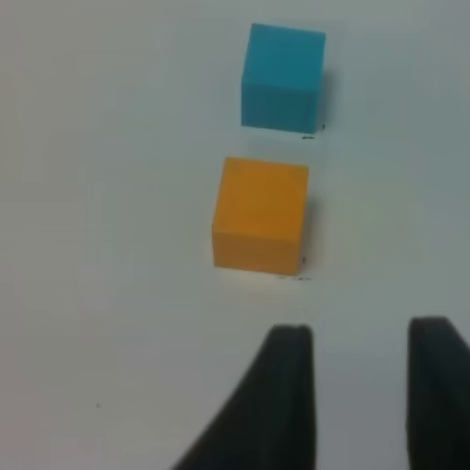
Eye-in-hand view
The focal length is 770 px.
[request] teleop check: sideways distance from claw to the teal-blue cube at (283,59)? (Unit: m)
[reply] left by 0.024
[request] Quick one: lateral offset from the jaws to the orange block at (263,194)? (Unit: m)
[reply] left by 0.031
[request] How far to go forward till I'm level with the teal-blue cube at (283,59)? (Unit: m)
[reply] 0.292
[request] How much further along its pointing direction must the tool tip go to reach the level of the orange block at (263,194)? (Unit: m)
[reply] 0.226
